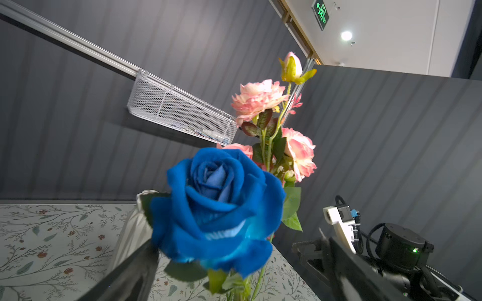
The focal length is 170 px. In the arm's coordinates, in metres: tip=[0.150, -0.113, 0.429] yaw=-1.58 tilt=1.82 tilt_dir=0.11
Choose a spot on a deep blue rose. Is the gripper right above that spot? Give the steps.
Deep blue rose: pixel (219, 206)
Spot straight below the gripper: (239, 248)
Offset right in the image ≈ -0.021 m
Offset up in the image ≈ -0.013 m, after correcting for the viewing angle (in raw pixels, the point is above the landing spot)
Image right, in the arm's axes = (cos(yaw), sin(yaw)) = (cos(-1.58), sin(-1.58)) = (-0.009, -1.000)
Image up, in the arm's axes = (-sin(yaw), cos(yaw)) = (1.000, -0.009)
Move = offset right × image right + offset up × image up = -0.021 × (-0.009, -1.000) + (-0.013) × (1.000, -0.009) = (-0.013, 0.021) m
New position = tip + move = (0.150, -0.113) + (-0.013, 0.021) = (0.137, -0.092) m
Length of the move = √((-0.013)² + 0.021²) = 0.025 m
Lined up (within 0.02 m)? 0.025 ≥ 0.02, so no
